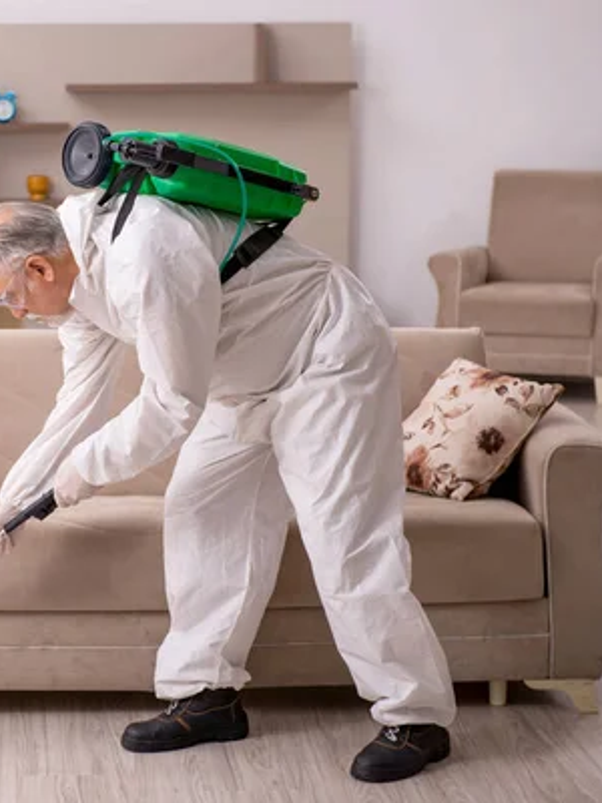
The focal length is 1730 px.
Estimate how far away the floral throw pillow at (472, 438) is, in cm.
354.9
